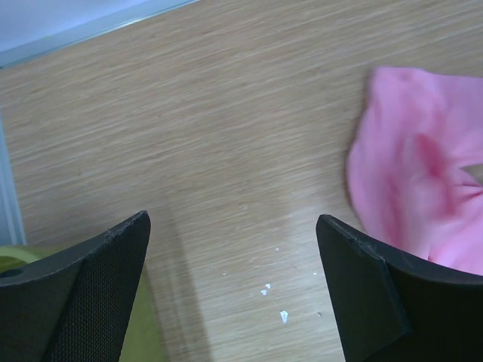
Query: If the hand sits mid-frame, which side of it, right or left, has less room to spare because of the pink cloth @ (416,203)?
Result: Right
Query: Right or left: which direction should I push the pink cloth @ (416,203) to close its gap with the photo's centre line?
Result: Left
